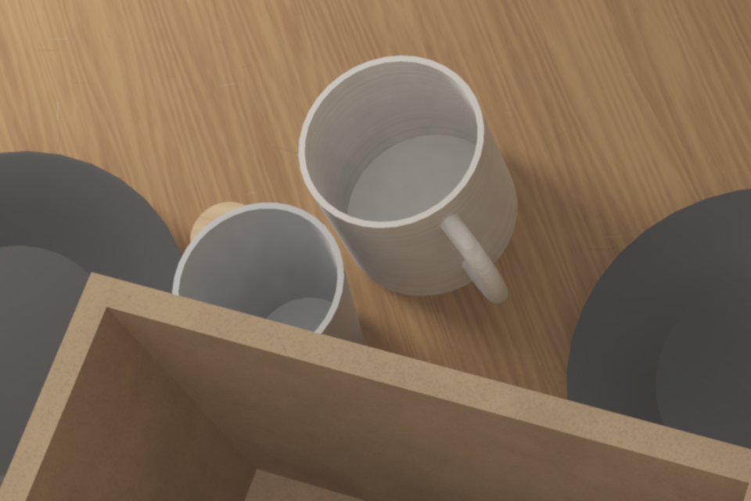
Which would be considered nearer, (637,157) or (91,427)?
(91,427)

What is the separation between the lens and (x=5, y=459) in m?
1.181

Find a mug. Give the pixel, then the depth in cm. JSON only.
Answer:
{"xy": [403, 169], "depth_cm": 119.2}

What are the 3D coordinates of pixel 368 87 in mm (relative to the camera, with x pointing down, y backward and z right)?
(-81, -1141, -4)

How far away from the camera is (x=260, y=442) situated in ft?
3.571

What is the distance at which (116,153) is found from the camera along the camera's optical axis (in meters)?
1.242

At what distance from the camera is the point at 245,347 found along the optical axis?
0.936 meters

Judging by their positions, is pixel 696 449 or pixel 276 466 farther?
pixel 276 466

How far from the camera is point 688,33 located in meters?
1.187

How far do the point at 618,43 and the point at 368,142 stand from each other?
14.0 centimetres

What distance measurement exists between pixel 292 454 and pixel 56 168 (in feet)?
0.773

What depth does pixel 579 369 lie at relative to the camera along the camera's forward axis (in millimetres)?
1113

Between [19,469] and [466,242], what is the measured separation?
25.8 centimetres

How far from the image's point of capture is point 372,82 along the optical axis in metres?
1.139

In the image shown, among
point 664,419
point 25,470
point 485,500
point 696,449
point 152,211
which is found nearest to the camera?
point 696,449

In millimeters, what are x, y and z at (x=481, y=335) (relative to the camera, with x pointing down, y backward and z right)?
(42, -1149, 53)

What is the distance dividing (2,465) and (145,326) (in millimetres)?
251

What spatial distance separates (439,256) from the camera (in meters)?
1.125
